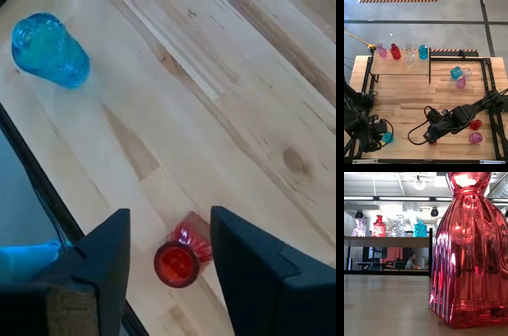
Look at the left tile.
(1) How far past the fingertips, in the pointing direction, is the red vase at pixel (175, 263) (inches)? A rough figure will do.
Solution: 4 inches
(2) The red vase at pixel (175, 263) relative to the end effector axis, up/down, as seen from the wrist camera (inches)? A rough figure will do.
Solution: 4 inches down
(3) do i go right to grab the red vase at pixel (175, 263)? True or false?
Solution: true
